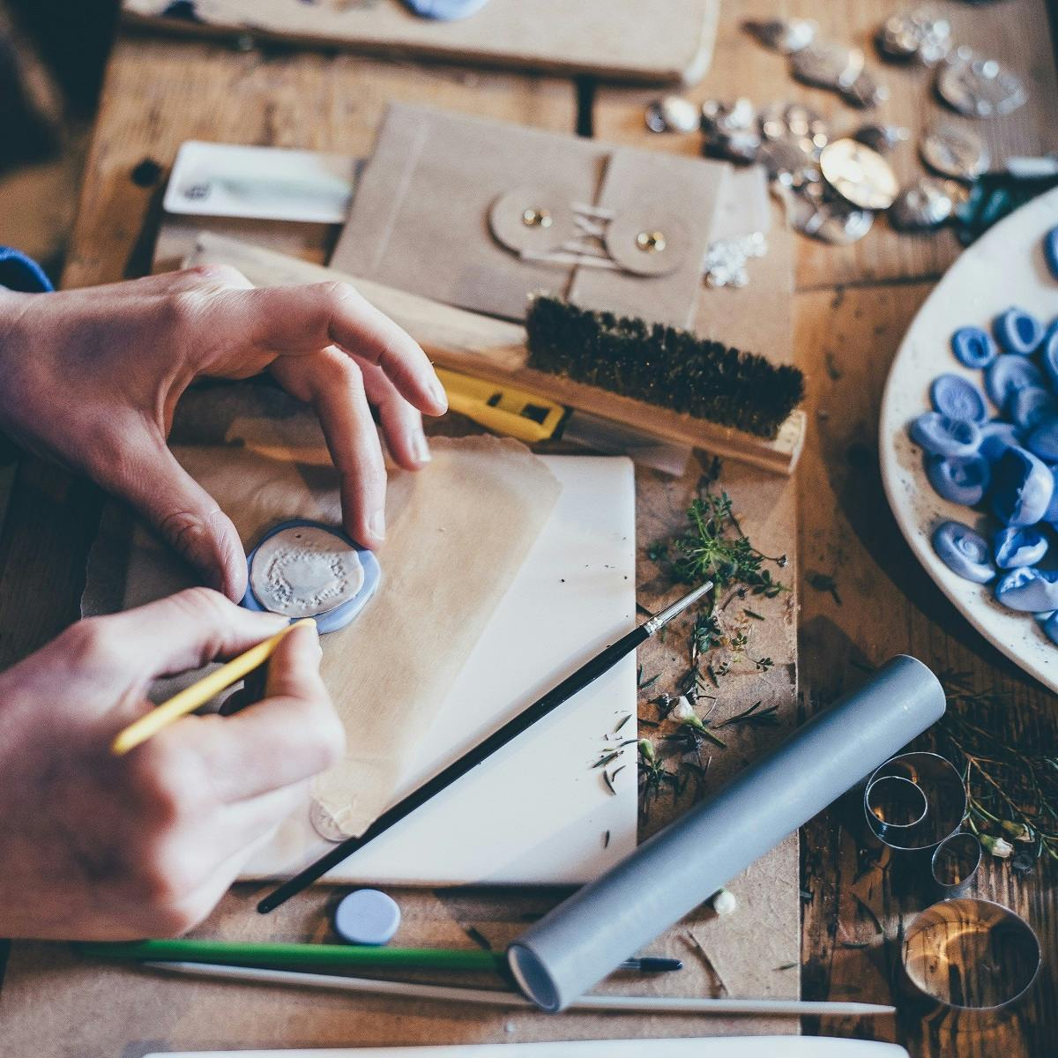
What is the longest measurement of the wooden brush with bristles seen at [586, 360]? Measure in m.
~0.255 m
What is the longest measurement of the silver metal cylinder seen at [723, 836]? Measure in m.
~0.177 m
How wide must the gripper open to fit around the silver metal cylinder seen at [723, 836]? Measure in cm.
~2.7 cm
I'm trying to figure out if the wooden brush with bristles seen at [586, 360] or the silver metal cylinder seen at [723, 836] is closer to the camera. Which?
the silver metal cylinder
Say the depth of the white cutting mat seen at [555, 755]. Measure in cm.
~56.0 cm
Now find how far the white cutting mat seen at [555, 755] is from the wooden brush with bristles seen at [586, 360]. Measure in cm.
~16.4 cm
